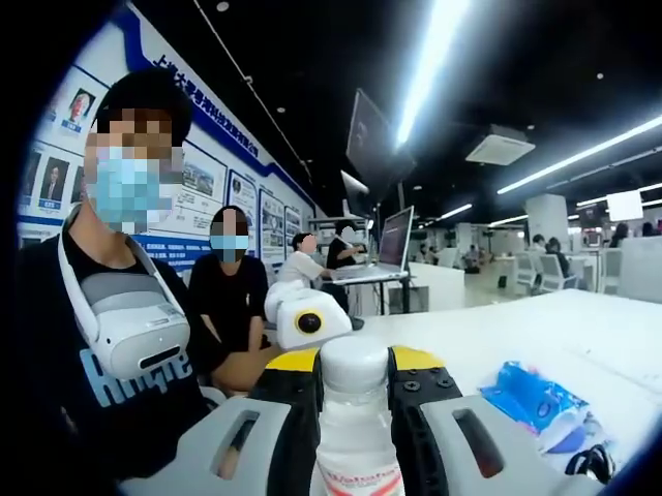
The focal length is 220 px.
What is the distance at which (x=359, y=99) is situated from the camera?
2.190ft

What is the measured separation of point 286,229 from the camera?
3772 mm

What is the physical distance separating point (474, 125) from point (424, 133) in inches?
32.01

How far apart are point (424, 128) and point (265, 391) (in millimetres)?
3511

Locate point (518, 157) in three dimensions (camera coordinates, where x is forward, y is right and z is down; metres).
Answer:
(2.642, 2.798, -1.577)

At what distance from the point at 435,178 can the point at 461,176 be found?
1.988ft

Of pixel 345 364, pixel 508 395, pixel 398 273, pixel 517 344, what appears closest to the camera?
pixel 345 364

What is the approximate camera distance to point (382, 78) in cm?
171.7

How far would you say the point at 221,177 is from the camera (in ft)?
5.80

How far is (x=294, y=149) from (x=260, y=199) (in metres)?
1.18

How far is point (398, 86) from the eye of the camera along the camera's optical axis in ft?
5.98

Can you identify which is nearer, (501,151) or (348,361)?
(348,361)

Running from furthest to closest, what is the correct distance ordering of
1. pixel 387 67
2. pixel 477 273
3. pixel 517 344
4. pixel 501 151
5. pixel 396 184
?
pixel 477 273, pixel 501 151, pixel 387 67, pixel 396 184, pixel 517 344

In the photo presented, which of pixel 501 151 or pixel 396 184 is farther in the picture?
pixel 501 151

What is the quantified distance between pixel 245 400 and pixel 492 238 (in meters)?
5.53

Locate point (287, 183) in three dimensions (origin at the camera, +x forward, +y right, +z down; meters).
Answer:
(3.767, -1.195, -1.246)

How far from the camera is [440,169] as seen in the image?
408.2 centimetres

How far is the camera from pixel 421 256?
4930mm

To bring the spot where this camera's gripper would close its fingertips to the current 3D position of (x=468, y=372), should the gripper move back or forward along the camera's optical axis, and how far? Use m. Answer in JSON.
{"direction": "forward", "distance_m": 0.184}

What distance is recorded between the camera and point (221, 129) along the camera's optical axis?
1610mm

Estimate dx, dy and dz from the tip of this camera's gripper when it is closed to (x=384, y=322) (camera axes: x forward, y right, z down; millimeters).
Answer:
(536, 90, 172)

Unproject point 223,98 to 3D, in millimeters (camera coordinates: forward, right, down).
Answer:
(1490, -1268, -1510)

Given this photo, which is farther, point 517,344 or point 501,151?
point 501,151

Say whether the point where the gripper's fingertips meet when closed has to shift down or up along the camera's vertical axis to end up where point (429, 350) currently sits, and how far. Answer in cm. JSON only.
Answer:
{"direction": "down", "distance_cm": 16.6}

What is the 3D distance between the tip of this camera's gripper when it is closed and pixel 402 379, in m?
0.05

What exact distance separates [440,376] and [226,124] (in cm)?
244.7

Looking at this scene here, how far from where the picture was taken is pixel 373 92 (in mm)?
1955
